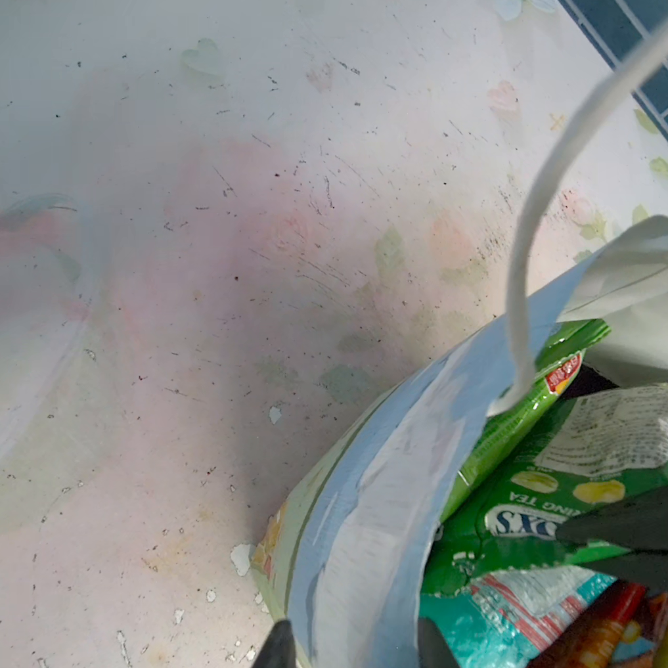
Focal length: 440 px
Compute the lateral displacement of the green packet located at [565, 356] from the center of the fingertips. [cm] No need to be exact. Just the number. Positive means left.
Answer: -10
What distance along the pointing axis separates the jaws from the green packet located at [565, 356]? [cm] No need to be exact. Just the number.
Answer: 12
